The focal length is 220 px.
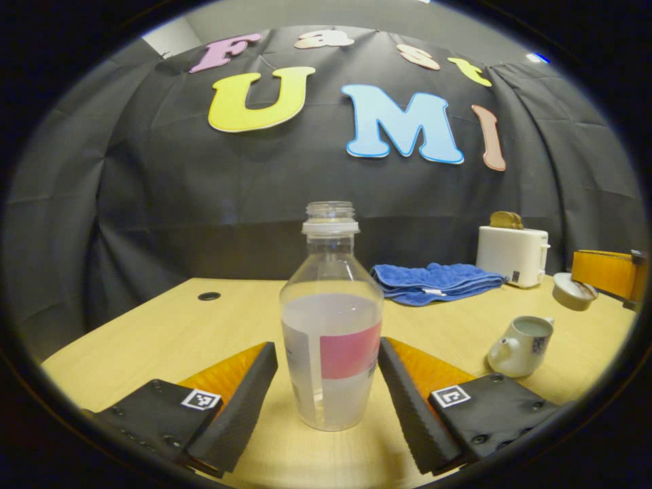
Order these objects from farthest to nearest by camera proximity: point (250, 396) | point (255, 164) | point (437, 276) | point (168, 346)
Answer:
point (255, 164) > point (437, 276) > point (168, 346) > point (250, 396)

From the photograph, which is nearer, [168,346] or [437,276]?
[168,346]

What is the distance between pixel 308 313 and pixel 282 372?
193 mm

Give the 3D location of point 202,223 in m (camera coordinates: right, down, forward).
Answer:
(-0.388, -0.078, 0.600)

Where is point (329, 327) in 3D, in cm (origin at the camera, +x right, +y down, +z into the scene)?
(0.2, 4.8, 10.3)

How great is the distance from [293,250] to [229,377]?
1.765ft

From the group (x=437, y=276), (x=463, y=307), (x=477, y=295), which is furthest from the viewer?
(x=437, y=276)

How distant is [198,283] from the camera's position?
0.595 meters

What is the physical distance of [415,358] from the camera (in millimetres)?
106

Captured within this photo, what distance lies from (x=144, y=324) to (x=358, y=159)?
0.727 metres

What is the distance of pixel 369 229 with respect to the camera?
2.029 ft

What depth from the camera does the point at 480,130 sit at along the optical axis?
0.583m

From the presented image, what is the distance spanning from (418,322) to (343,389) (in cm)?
29.3

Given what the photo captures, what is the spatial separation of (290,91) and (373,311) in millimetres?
792

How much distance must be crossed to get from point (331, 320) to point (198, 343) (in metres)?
0.302

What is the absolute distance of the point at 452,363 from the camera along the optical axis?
20.7cm

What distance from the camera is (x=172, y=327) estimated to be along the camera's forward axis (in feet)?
1.022

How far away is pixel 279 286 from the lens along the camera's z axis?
1.909 ft

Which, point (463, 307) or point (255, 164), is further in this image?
point (255, 164)

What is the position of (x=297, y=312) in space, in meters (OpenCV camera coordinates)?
(-0.015, 0.041, 0.109)

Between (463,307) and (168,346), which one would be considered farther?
(463,307)

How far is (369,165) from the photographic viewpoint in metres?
0.596

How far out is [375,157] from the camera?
1.947 feet
